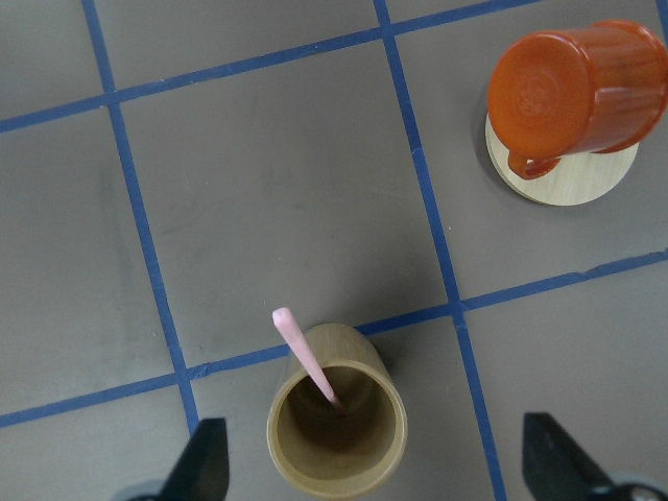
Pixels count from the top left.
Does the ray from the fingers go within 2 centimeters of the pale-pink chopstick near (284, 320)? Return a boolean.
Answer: false
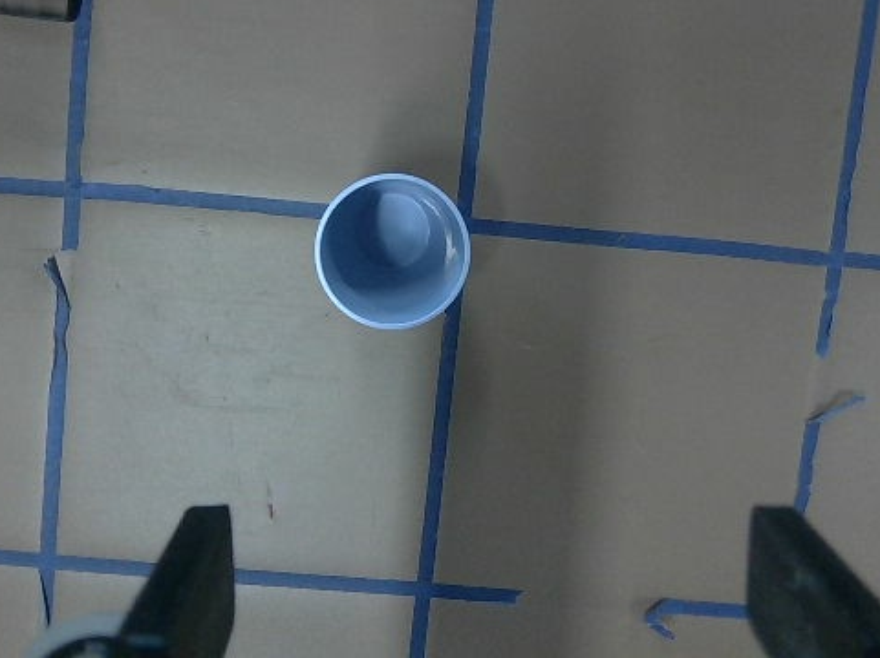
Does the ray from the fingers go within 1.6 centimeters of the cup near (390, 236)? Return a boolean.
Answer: false
